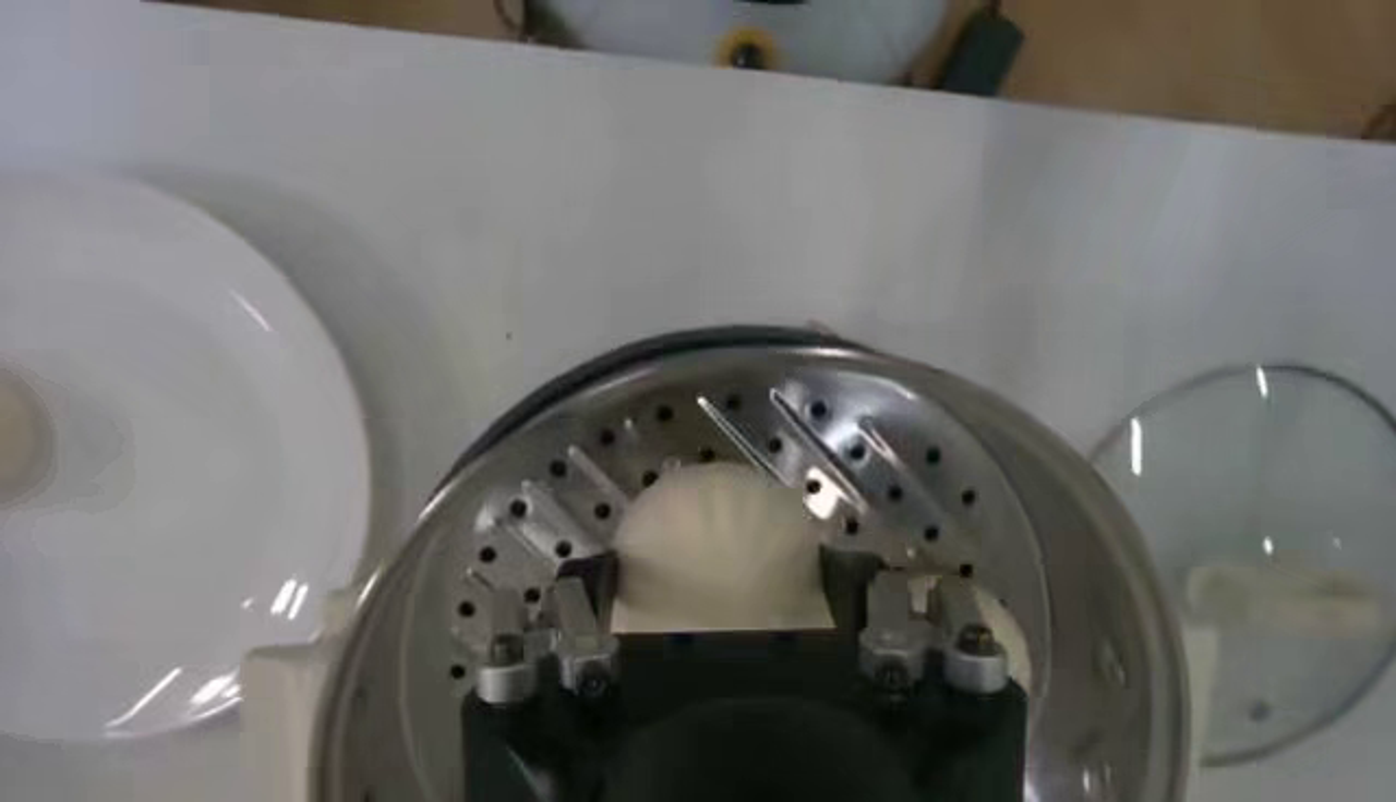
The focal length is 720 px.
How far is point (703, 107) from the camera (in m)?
0.409
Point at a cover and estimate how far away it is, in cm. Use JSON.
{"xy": [1279, 545], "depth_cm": 49.8}
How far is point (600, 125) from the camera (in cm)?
40.5
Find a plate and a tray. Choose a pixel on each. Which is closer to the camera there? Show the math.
Plate: at (155, 502), depth ≈ 40.9 cm
Tray: at (873, 471), depth ≈ 30.3 cm
Comparison: 30.3 < 40.9
Closer to the camera: tray
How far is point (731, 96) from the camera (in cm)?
41.0
